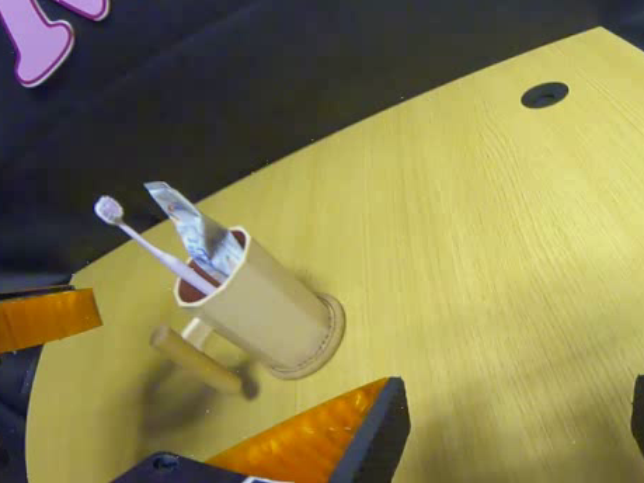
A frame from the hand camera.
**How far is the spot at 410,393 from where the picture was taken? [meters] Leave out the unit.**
0.274

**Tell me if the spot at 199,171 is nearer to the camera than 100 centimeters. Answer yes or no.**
Yes

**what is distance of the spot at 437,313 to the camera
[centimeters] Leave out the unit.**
30.5

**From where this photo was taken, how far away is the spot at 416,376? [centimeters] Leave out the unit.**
28.1

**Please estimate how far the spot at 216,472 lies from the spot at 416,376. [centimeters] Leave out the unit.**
20.9

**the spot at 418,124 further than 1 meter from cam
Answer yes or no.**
No

